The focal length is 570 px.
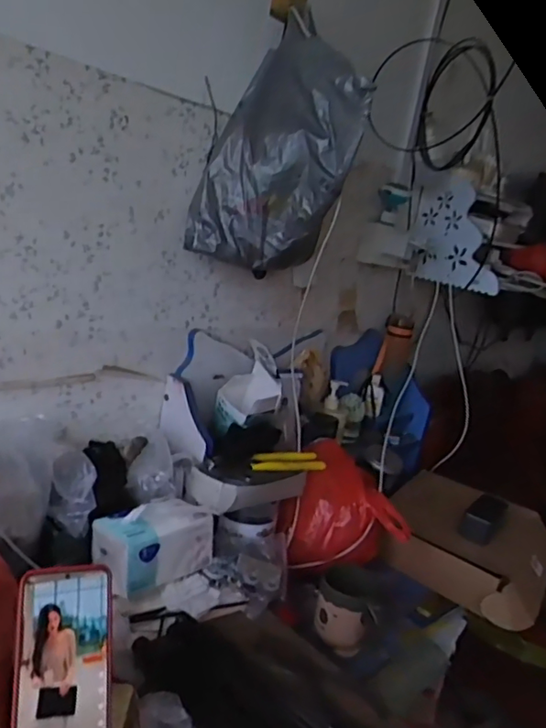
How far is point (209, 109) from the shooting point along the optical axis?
0.888 m

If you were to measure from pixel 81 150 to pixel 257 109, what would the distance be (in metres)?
0.279

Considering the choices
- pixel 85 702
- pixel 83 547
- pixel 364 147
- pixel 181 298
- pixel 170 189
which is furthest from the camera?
pixel 364 147

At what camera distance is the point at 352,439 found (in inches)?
53.58

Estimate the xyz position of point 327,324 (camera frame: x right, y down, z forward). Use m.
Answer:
(0.122, -0.088, 1.275)

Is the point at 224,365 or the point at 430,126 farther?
the point at 430,126

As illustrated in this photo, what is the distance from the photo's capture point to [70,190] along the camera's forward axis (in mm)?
777

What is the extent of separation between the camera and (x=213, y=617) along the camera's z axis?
756 mm

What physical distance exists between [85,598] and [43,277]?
451 mm

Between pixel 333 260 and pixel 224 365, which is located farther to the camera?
pixel 333 260

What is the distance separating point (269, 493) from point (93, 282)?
1.471 feet

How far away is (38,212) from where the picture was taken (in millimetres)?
754

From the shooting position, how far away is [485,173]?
4.552ft

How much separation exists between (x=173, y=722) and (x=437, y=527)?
67.6 cm

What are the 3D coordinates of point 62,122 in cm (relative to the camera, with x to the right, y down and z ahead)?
(-27.4, -31.5, 74.4)

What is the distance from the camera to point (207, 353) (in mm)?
1016

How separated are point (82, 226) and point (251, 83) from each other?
368 millimetres

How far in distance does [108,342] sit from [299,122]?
44.0 centimetres

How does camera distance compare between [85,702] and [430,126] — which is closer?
[85,702]

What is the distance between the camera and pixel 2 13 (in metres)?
0.758

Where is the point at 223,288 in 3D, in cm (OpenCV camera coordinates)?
(-8.8, -13.5, 102.3)

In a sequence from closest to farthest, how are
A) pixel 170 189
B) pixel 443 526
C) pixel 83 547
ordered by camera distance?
pixel 83 547
pixel 170 189
pixel 443 526

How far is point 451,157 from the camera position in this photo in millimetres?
1152
